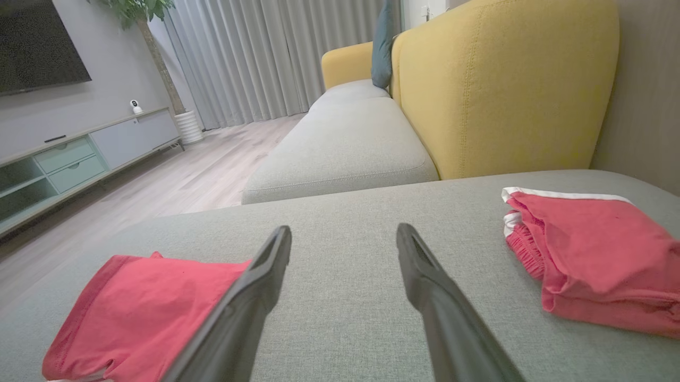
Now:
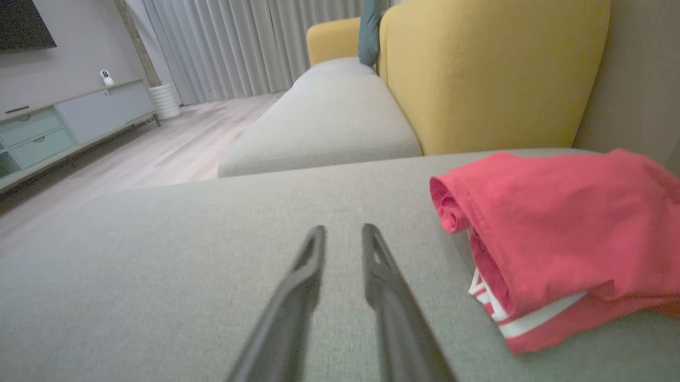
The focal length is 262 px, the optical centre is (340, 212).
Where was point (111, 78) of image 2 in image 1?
[140, 107]
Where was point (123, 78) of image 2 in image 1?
[151, 107]
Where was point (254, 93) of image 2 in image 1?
[272, 117]
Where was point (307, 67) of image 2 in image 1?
[322, 90]
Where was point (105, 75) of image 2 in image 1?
[134, 104]
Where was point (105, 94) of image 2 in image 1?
[134, 122]
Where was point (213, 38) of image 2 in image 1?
[233, 67]
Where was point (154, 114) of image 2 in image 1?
[178, 140]
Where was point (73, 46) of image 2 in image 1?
[105, 78]
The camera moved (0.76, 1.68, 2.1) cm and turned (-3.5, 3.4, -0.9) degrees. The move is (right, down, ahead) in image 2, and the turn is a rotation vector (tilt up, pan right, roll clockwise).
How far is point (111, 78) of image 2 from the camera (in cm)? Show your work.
In image 1: (140, 107)
Lens distortion: too large to triangulate
Depth ~ 261.0 cm
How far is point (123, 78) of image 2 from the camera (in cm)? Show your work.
In image 1: (151, 107)
Lens distortion: too large to triangulate
Depth ~ 274.4 cm
